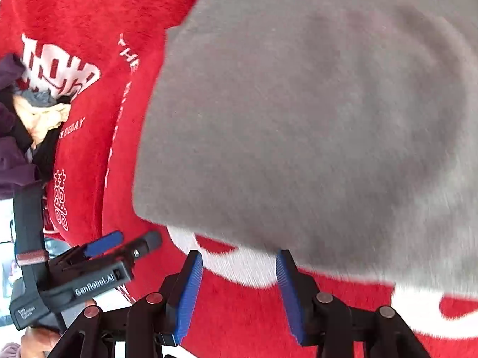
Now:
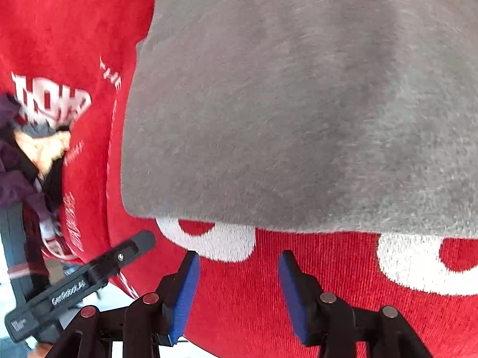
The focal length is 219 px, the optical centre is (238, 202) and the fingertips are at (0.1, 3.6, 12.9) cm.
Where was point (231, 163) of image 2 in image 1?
[270, 194]
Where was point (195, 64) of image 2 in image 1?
[243, 71]
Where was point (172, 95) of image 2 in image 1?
[210, 100]
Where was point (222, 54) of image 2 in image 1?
[276, 71]
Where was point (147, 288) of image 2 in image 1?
[141, 288]
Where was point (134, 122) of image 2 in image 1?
[160, 119]
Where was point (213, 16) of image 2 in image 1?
[272, 25]
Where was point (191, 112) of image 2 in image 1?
[232, 126]
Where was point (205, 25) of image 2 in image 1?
[263, 32]
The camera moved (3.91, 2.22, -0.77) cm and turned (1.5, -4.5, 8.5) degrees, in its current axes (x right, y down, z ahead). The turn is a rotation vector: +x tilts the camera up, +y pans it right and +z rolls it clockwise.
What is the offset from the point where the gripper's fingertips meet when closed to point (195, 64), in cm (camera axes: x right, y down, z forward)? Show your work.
Match in image 1: (243, 71)
Lens distortion: too large to triangulate
Estimated depth: about 14.5 cm
Right of the camera: about -3.4 cm
Down from the camera: about -10.9 cm
Offset = (right, down, depth) - fingertips = (-3.4, -10.9, 14.5) - (0.1, 3.6, 12.9) = (-3.5, -14.5, 1.6) cm
Between the fingers? no
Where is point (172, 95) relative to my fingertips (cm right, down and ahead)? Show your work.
Match in image 1: (210, 100)
Lens distortion: too large to triangulate
Estimated depth: about 16.2 cm
Right of the camera: about -5.6 cm
Down from the camera: about -9.0 cm
Offset = (right, down, depth) - fingertips = (-5.6, -9.0, 16.2) - (0.1, 3.6, 12.9) = (-5.7, -12.6, 3.3) cm
Between the fingers? no
